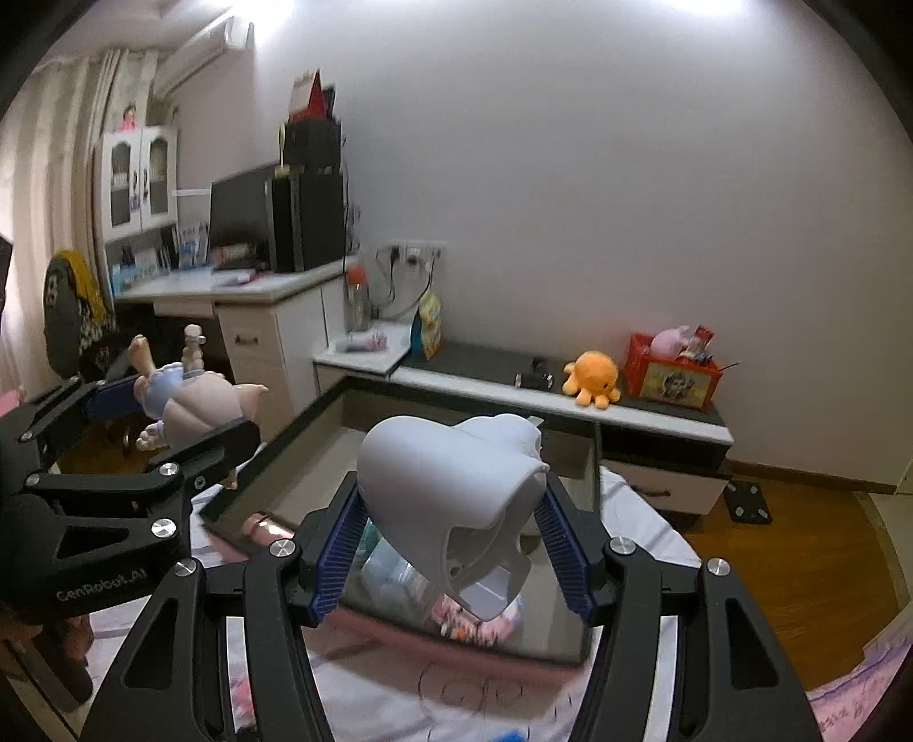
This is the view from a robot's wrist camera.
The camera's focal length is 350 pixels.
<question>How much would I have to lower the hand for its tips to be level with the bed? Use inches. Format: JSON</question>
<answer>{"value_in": 5.5}</answer>
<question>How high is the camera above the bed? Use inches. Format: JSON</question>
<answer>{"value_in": 9.4}</answer>
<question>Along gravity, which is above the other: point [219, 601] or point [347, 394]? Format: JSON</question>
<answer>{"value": "point [219, 601]"}</answer>
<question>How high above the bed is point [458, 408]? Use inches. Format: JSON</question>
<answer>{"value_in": 1.5}</answer>
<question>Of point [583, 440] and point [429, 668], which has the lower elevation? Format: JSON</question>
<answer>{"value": "point [429, 668]"}</answer>
